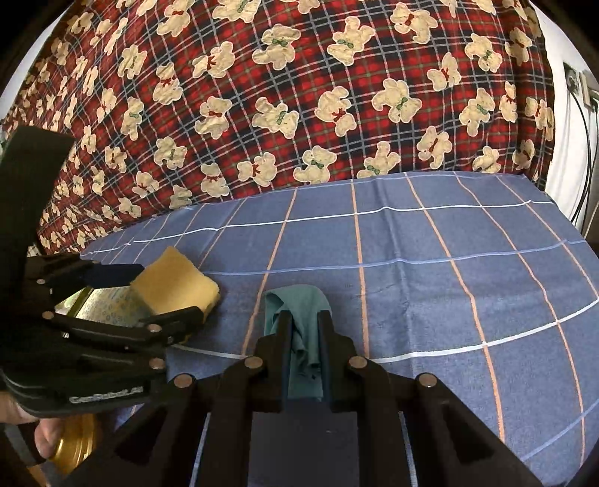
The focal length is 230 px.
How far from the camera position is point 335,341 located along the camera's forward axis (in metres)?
0.092

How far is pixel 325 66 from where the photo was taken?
238 millimetres

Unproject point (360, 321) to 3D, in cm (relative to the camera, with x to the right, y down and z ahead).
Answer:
(4.2, 4.6, 15.8)

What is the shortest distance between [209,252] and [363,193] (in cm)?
22.0

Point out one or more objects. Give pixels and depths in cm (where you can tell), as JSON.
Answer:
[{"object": "crumpled teal cloth", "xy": [296, 311], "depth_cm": 11.8}, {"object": "round gold lid", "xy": [73, 444]}]

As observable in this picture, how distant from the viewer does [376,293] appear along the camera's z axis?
17.4 cm

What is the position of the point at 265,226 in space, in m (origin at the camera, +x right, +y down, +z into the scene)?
(-0.046, -0.040, 0.292)

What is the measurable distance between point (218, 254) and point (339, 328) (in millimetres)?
175

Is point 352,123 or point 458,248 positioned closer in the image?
point 458,248

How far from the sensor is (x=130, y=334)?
82 mm

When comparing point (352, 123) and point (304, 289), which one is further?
point (352, 123)

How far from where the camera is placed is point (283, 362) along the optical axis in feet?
0.263

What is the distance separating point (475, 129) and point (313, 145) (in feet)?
0.902

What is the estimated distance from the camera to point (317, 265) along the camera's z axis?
0.705 feet

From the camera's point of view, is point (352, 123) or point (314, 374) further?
point (352, 123)

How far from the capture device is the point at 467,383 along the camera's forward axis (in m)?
0.100

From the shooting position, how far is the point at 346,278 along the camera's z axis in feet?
0.634

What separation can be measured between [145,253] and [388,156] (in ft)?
1.406
